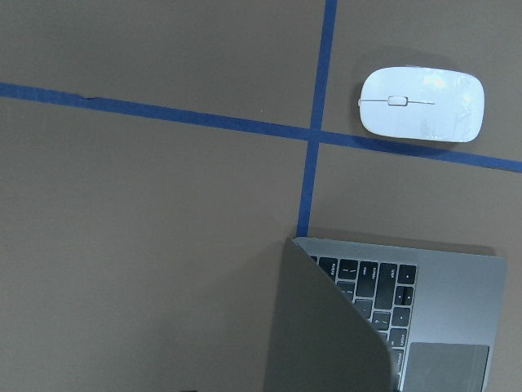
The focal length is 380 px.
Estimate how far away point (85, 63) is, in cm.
28.3
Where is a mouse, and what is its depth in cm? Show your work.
Pixel: (406, 102)
Edge pixels: (361, 98), (483, 108)
Apparent size = √((483 − 361)² + (108 − 98)²) = 122 px
True size ≈ 10.8 cm
Distance = focal length × true size ÷ apparent size = 380 × 10.8 ÷ 122 = 33.6 cm
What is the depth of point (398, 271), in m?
0.331
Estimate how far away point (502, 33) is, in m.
0.343
